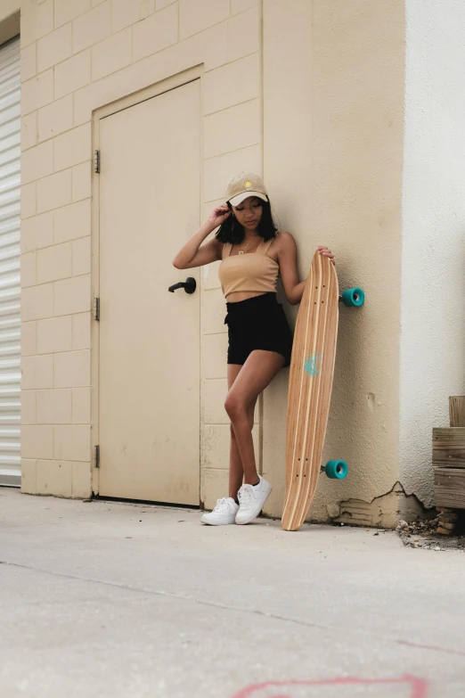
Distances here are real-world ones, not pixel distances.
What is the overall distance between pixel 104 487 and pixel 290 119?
242cm

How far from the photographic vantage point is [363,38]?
3766 mm

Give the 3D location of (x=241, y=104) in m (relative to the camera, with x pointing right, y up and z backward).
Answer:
(0.05, 1.25, -4.26)

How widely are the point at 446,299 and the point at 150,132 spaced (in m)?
2.04

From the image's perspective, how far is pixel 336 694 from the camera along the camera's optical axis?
145 cm

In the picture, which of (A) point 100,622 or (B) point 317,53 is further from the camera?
(B) point 317,53

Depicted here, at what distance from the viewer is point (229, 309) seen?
4000 mm

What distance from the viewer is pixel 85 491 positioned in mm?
5137

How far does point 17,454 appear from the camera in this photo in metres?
6.14

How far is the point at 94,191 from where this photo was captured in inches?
205

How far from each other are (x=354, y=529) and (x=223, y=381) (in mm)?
1076

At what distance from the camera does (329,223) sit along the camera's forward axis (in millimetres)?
3848

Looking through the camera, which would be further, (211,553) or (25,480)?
(25,480)

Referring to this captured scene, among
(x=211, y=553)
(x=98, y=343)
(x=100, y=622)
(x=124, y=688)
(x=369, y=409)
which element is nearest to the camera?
(x=124, y=688)

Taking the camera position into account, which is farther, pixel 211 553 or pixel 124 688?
pixel 211 553

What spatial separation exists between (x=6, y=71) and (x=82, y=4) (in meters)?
1.33

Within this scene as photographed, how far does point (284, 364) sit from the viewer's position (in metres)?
3.91

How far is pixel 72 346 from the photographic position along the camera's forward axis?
209 inches

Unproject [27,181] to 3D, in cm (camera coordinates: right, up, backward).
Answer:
(-144, 118, -584)

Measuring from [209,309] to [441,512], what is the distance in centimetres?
161

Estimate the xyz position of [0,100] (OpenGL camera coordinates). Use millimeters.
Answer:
(-1807, 1935, -6480)

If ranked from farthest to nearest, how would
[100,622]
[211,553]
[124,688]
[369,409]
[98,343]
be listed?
[98,343]
[369,409]
[211,553]
[100,622]
[124,688]

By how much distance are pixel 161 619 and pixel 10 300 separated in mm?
4621
